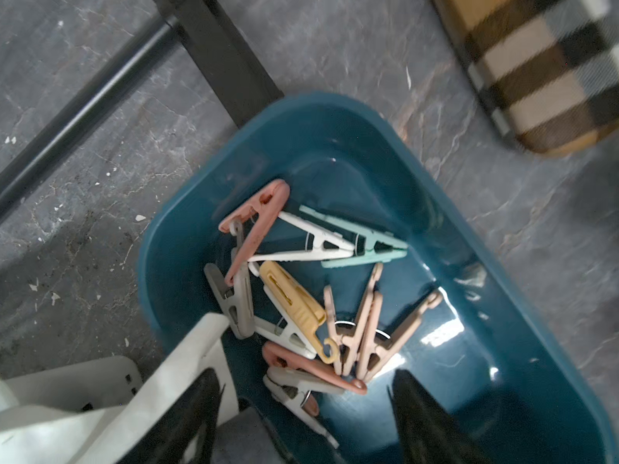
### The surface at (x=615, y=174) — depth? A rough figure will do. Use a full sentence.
From where the picture was taken, the surface at (x=615, y=174) is about 169mm away.

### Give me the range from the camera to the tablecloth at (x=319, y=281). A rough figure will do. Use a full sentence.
I don't see any tablecloth in this image.

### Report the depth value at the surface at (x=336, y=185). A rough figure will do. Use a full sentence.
The camera sees the surface at (x=336, y=185) at a depth of 187mm.

